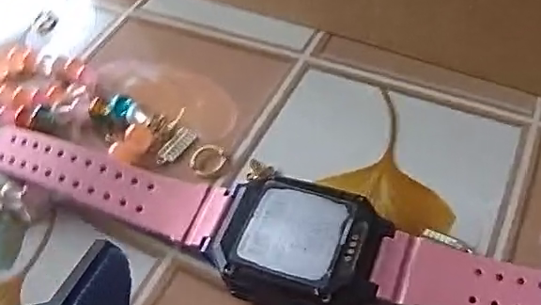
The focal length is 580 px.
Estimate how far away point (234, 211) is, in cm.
19.8
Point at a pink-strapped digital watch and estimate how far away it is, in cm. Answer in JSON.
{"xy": [307, 250], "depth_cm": 18.4}
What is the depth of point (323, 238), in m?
0.187
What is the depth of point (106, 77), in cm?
26.7
